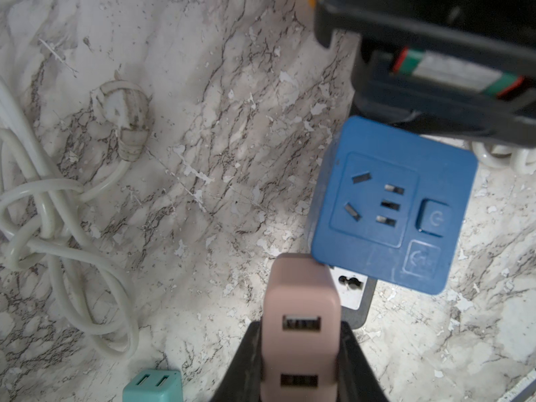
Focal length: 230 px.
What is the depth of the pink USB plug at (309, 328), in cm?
7.4
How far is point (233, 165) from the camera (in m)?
0.194
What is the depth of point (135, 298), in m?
0.206
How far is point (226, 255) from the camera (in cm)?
19.8
